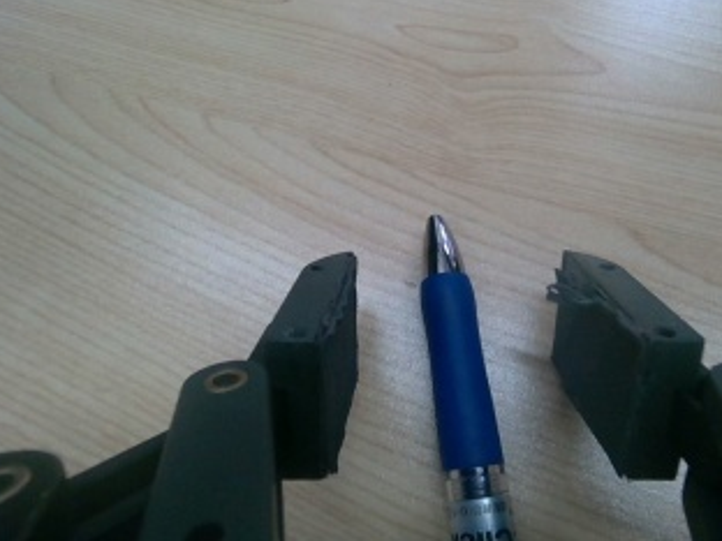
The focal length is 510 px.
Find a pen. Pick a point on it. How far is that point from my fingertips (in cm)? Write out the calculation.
Where the fingertips would meet: pixel (455, 292), depth: about 11.2 cm
Pen: pixel (480, 512), depth: about 8.8 cm
Ahead = object depth - fingertip depth = 8.8 - 11.2 = -2.4 cm
Right of the fingertips: about 0.3 cm
Down from the fingertips: about 3.8 cm
Distance = sqrt(ahead^2 + right^2 + down^2) = sqrt((-2.4)^2 + 0.3^2 + 3.8^2) = 4.5 cm
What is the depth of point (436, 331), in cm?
10.4
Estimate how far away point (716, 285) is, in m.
0.11
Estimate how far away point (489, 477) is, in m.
0.09
